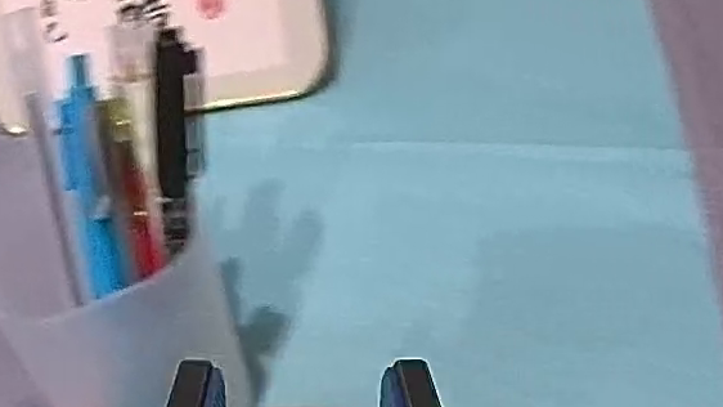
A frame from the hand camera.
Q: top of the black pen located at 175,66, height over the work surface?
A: It reaches 0.136 meters.
